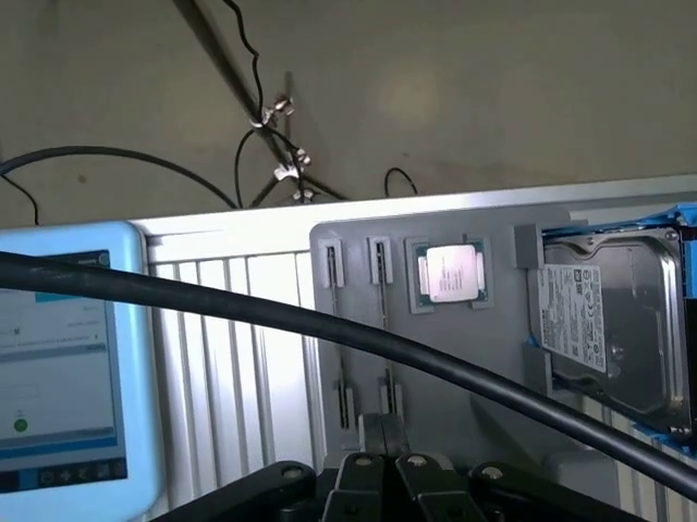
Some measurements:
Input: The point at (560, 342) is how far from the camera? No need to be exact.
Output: ~29cm
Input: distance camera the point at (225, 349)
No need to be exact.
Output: ~35cm
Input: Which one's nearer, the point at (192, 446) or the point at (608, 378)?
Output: The point at (608, 378)
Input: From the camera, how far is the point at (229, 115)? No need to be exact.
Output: ~122cm
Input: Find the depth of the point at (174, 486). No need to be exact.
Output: ~34cm
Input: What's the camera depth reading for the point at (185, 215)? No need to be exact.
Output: ~34cm
